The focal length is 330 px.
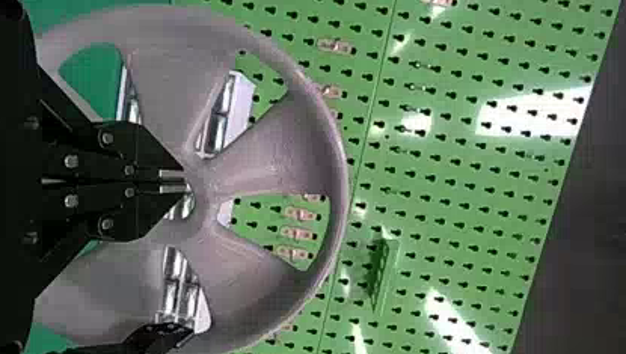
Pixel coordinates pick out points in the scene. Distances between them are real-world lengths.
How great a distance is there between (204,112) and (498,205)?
0.761 meters

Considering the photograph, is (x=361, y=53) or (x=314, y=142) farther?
(x=361, y=53)

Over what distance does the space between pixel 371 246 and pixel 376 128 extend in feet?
0.941

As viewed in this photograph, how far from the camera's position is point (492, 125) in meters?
0.763

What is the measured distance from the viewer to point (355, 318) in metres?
0.833

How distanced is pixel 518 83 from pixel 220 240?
77.8 cm

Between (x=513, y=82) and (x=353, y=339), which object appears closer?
(x=513, y=82)

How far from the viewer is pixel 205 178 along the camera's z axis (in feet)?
0.857

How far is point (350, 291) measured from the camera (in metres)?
0.815

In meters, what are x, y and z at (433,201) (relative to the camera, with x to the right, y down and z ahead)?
(0.292, 0.058, 0.785)

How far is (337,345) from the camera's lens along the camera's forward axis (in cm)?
83.2

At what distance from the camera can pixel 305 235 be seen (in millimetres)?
794

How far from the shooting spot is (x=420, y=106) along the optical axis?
75.7cm

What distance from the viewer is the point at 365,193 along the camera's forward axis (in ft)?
2.568

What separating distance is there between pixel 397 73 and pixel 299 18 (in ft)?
0.833

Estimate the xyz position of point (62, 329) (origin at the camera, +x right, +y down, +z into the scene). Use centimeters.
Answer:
(-20.8, 12.6, 26.6)

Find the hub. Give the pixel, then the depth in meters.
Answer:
[207,190], 0.261 meters
